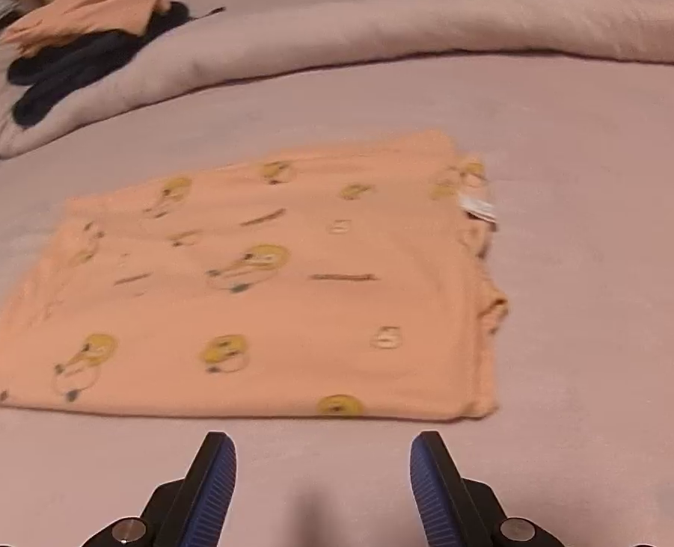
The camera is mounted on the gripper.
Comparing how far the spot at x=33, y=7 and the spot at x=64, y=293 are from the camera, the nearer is the spot at x=64, y=293.
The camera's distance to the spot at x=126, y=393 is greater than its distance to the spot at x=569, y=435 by 5.7 centimeters.
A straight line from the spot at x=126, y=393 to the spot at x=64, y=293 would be 14.1 centimeters long.
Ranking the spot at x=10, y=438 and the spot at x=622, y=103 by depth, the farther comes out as the spot at x=622, y=103.
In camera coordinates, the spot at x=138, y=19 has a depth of 58.4 centimeters.
